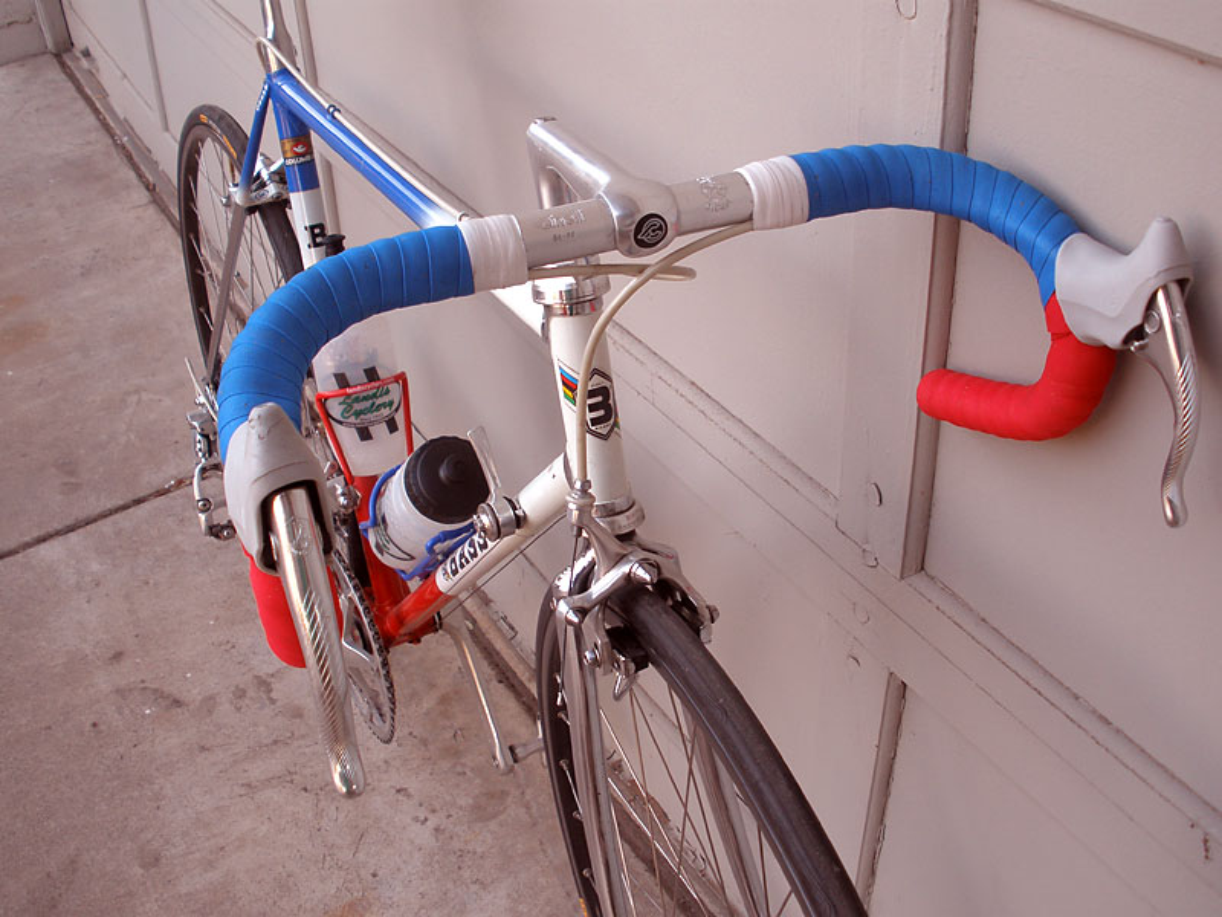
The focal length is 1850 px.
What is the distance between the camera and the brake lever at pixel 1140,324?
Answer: approx. 96 centimeters
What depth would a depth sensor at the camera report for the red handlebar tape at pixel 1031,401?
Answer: approx. 105 centimeters
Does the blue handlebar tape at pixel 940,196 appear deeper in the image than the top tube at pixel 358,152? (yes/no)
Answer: no
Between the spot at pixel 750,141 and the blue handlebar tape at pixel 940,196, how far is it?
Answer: approx. 26 centimeters
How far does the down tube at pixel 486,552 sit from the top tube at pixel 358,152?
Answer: approx. 34 centimeters
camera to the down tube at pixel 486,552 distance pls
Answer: approx. 151 centimeters
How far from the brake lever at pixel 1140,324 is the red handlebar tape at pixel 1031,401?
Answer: approx. 10 centimeters
